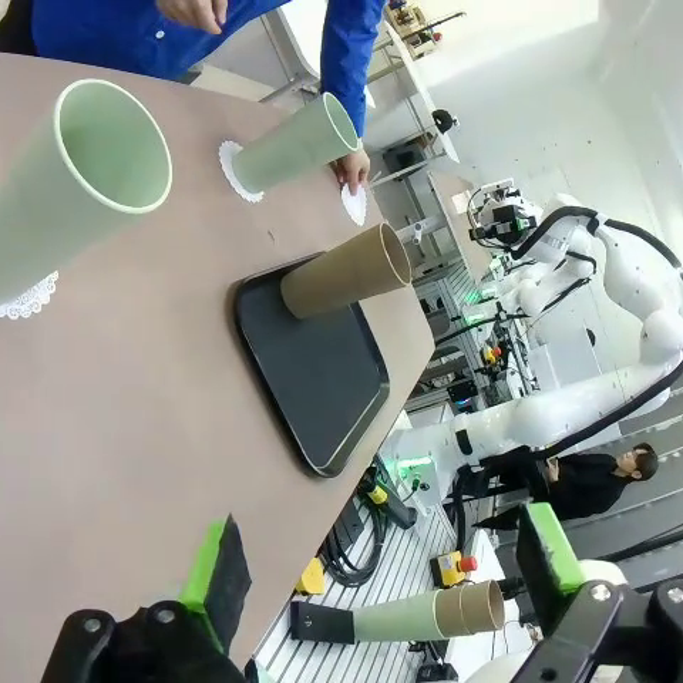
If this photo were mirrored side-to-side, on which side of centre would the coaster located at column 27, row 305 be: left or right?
right

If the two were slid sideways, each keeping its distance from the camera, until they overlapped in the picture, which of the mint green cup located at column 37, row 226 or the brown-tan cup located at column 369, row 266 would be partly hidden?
the brown-tan cup

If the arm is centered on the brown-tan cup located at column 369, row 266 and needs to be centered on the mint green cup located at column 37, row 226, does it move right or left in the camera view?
left

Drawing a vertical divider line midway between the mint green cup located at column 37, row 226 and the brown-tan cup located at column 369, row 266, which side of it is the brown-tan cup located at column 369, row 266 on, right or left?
right

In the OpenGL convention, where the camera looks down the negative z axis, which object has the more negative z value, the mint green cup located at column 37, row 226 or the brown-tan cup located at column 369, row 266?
the brown-tan cup

